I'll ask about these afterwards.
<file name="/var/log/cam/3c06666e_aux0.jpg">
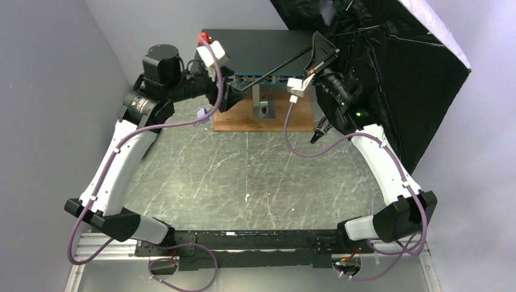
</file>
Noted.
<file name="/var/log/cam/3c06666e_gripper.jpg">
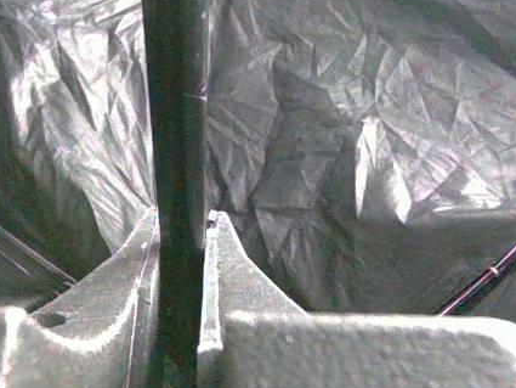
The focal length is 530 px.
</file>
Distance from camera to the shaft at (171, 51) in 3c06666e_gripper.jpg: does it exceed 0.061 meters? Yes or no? Yes.
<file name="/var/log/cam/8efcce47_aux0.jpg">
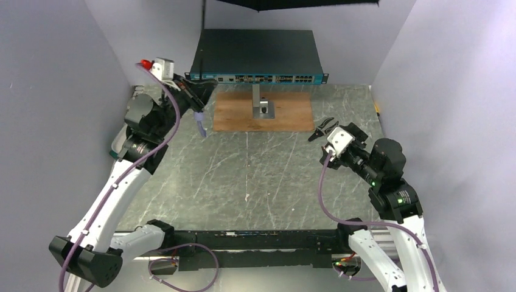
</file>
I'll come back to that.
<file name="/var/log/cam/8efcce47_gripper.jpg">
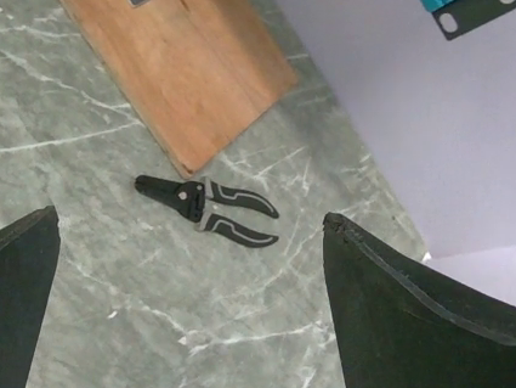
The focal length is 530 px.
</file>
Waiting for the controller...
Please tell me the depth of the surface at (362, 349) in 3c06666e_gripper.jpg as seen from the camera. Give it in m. Roughly 0.033 meters.
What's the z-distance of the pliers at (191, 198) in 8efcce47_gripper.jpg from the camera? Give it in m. Roughly 0.516 meters.
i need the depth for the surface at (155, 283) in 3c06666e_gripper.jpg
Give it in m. Roughly 0.093 meters.
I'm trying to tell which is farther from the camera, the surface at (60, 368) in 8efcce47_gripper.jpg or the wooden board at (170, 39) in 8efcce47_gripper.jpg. The wooden board at (170, 39) in 8efcce47_gripper.jpg.
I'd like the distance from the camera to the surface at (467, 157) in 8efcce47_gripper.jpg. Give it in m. Roughly 0.674 meters.
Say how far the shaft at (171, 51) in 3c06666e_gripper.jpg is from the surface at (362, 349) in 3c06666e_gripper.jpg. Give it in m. Roughly 0.061 meters.
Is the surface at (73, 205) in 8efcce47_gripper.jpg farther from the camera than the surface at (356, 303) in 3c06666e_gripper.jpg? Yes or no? Yes.
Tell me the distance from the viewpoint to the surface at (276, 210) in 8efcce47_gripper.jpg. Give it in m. Roughly 0.592 meters.
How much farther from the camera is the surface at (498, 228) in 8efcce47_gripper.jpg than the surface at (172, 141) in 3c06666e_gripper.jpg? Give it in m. 0.617 meters.
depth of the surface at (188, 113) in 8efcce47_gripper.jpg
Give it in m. Roughly 0.531 meters.
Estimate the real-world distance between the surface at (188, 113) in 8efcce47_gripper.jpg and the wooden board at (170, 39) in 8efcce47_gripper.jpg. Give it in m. Roughly 0.081 meters.
